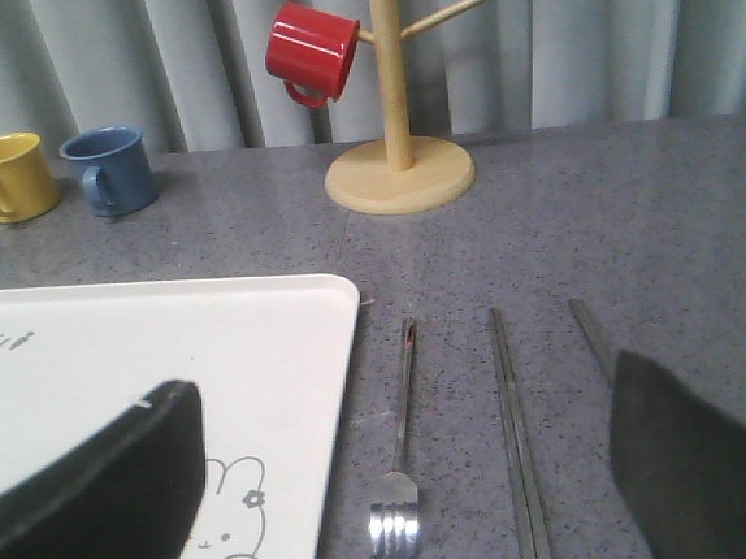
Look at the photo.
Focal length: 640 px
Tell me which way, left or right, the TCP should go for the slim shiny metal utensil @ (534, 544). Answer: Right.
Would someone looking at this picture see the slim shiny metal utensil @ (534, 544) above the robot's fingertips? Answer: No.
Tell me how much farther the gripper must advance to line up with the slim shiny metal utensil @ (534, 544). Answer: 14.0 centimetres.
